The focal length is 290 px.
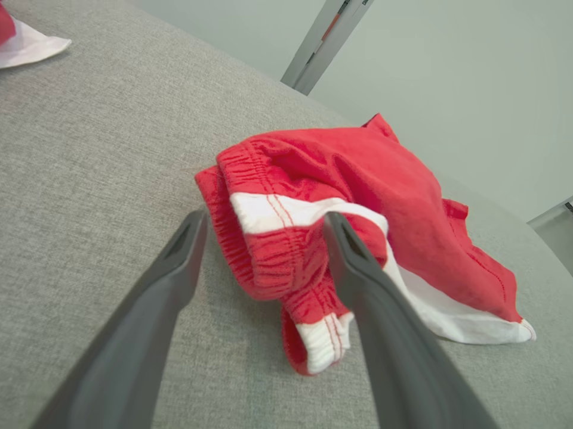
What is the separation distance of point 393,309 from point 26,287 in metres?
0.126

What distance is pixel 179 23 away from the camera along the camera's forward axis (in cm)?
53.3

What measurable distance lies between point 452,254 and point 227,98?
203mm

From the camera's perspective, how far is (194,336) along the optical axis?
124mm

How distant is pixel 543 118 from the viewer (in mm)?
758

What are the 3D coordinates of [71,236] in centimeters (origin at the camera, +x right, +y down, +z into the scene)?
(-9.3, 1.0, 11.7)

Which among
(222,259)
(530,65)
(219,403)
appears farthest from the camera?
(530,65)

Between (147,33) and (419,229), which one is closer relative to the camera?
(419,229)

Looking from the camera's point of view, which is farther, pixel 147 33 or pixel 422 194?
pixel 147 33

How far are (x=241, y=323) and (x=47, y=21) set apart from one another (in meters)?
0.252

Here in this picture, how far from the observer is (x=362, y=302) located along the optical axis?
0.078m

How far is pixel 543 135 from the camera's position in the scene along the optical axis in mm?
798

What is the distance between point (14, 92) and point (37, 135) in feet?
0.114

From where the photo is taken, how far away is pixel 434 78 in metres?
0.661

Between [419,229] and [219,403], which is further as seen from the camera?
[419,229]

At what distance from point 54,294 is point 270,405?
10.0cm

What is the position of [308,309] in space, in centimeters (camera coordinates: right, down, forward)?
(0.9, 3.9, 12.3)

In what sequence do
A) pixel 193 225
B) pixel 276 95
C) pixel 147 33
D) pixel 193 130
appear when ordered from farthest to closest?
pixel 276 95, pixel 147 33, pixel 193 130, pixel 193 225

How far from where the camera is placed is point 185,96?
8.50 inches

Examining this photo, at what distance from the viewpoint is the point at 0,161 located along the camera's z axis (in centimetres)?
11.6

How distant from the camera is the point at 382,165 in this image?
0.543 feet

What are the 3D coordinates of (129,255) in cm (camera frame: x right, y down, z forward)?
(-7.1, 1.9, 12.7)

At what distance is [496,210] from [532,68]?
0.417 metres
